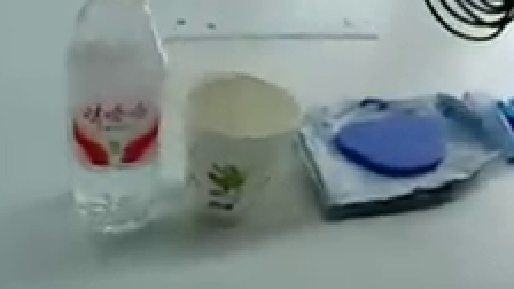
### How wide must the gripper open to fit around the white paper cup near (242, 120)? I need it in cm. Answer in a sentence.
The span of the white paper cup near (242, 120) from edge to edge is 6.4 cm.

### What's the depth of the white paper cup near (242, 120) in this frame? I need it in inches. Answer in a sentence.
Relative to the camera, the white paper cup near (242, 120) sits at a depth of 12.0 in.

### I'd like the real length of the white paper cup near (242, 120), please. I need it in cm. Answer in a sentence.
Along its longest axis, the white paper cup near (242, 120) measures 9.2 cm.

